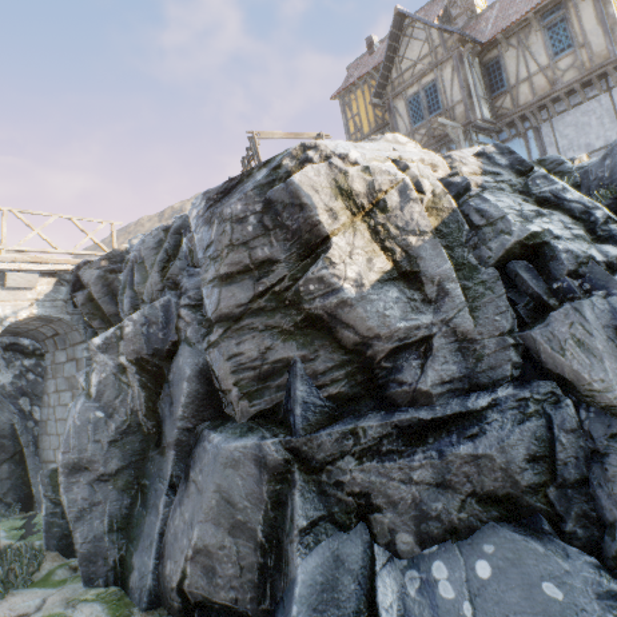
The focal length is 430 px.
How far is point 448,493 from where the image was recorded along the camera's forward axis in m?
5.72

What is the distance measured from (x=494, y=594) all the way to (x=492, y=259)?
419 centimetres

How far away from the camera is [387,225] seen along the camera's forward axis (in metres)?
6.50

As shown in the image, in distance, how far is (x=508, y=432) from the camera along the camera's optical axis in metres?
5.55

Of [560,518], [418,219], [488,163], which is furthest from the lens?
[488,163]

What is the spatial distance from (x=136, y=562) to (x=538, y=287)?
774 centimetres

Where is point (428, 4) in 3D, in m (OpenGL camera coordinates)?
(6.15, 15.68, -20.13)

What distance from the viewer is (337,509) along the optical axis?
614cm

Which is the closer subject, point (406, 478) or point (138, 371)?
point (406, 478)

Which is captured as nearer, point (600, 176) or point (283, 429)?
point (283, 429)

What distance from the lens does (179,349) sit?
789cm

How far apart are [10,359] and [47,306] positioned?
3.46 meters

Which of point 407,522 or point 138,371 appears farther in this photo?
point 138,371

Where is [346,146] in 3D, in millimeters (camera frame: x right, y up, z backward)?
(653, 2768, -6988)

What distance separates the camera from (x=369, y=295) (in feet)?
20.6

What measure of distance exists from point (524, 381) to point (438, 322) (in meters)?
1.44

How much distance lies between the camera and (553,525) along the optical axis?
5.35 meters

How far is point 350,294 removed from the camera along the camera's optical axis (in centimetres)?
630

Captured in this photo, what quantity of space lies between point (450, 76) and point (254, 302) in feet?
45.4

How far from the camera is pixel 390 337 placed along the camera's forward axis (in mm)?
6184

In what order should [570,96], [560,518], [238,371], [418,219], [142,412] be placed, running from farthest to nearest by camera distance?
[570,96]
[142,412]
[238,371]
[418,219]
[560,518]

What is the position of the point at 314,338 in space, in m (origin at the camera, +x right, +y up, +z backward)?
(0.11, -0.44, -6.73)

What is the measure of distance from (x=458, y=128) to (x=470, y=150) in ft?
26.5
